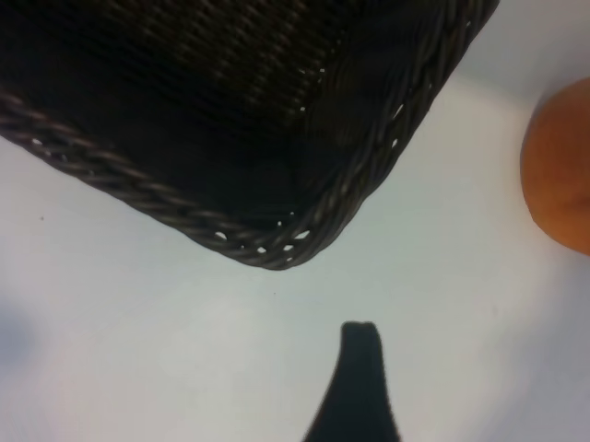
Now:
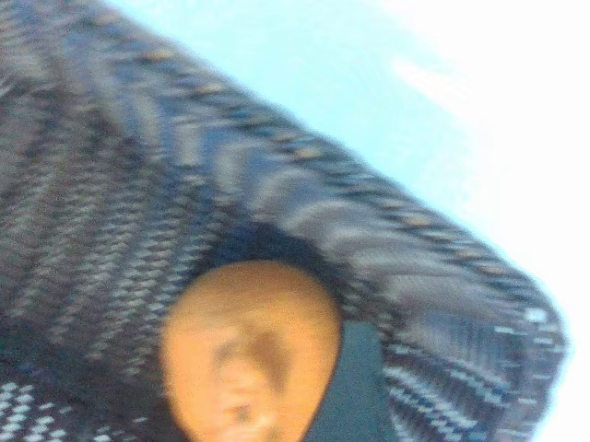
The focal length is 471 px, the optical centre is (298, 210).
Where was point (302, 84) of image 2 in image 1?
out of view
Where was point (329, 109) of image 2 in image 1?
out of view
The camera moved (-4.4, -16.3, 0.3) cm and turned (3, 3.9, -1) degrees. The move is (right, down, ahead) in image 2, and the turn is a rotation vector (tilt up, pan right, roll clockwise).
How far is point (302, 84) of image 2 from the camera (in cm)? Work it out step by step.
Match in image 1: out of view, so can't triangulate
Depth by eye ≈ 20.4 cm
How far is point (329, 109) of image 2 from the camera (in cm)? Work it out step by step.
Match in image 1: out of view, so can't triangulate
Depth by eye ≈ 20.4 cm
